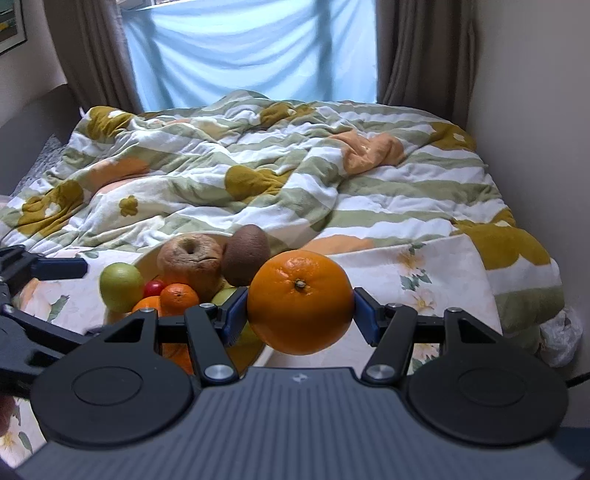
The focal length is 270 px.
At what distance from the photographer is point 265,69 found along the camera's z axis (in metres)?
1.200

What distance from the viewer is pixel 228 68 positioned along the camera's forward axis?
3.938 feet

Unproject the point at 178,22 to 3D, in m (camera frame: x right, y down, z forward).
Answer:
(-0.609, -1.036, 1.005)

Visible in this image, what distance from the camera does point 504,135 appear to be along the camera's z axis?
0.729m

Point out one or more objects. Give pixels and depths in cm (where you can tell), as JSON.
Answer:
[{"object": "bed", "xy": [423, 192], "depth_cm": 64.3}, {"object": "rumpled quilt", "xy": [257, 162]}, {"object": "window", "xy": [250, 48]}]

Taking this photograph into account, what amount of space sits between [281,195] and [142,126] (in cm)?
67.2

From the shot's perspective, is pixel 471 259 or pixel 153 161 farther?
pixel 153 161

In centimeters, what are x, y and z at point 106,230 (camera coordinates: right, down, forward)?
(-53.1, 1.0, 62.4)

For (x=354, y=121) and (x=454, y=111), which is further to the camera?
(x=454, y=111)

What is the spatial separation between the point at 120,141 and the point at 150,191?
316 mm

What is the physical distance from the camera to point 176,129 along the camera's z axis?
2.682 ft

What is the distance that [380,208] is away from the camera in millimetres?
636

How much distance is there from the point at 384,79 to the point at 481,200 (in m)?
0.785

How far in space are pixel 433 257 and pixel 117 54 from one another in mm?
1522

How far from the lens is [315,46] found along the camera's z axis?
1.110 m

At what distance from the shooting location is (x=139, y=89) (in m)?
1.197

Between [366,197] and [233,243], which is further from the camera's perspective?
[366,197]

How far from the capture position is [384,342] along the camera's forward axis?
2.78 inches
